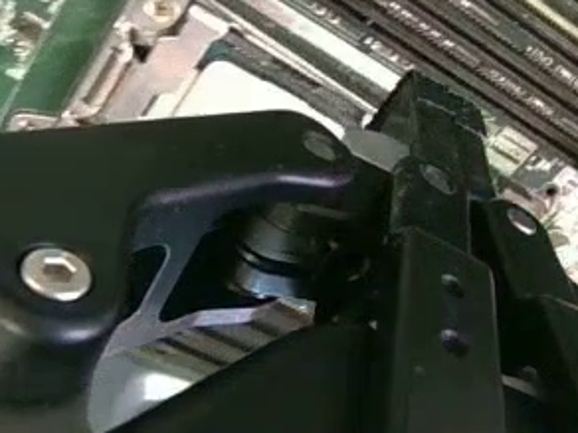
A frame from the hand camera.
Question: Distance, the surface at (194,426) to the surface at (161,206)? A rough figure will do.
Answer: As the crow flies, the surface at (194,426) to the surface at (161,206) is 0.03 metres.

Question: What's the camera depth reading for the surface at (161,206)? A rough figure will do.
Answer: From the lens, the surface at (161,206) is about 0.09 metres away.

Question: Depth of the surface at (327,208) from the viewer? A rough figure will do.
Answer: The distance from the camera to the surface at (327,208) is 0.11 metres.

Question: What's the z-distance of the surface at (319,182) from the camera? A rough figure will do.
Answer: The surface at (319,182) lies at roughly 0.11 metres from the camera.

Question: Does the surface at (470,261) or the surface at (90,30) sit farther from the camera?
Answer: Of the surface at (470,261) and the surface at (90,30), the one farther from the camera is the surface at (90,30).

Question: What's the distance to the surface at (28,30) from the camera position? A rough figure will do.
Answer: Looking through the camera, the surface at (28,30) is about 0.19 metres away.

